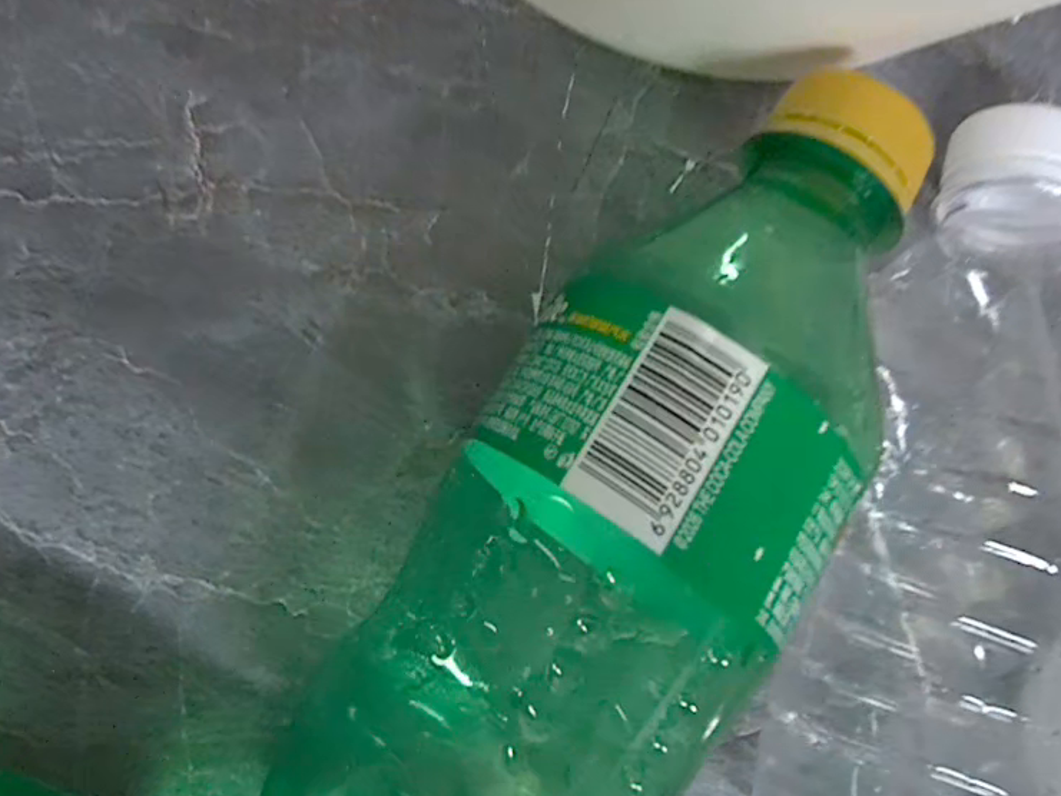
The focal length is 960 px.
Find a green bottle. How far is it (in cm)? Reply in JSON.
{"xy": [507, 726], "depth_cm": 13.6}
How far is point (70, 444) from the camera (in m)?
0.166
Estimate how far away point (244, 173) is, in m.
0.178
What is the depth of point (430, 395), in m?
0.187
